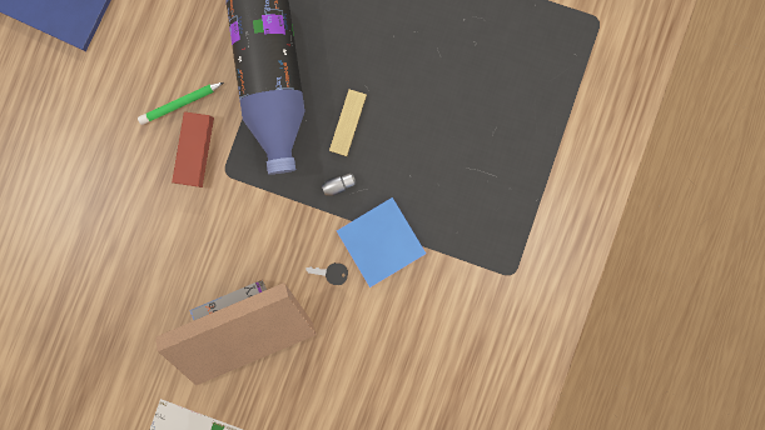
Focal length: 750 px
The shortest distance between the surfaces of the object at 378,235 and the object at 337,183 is 32 millimetres.
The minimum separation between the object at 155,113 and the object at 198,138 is 10 millimetres.
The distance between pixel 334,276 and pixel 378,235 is 66 millimetres.
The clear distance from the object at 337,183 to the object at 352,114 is 20 millimetres.
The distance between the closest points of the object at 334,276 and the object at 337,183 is 74 millimetres.
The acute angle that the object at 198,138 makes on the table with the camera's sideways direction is 81°.
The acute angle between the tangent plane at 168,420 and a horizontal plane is 0°.
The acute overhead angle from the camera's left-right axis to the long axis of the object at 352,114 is 72°.
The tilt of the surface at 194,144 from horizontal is 0°.
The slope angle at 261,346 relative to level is 54°.
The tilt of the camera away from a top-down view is 2°.
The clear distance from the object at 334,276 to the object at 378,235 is 11 millimetres.
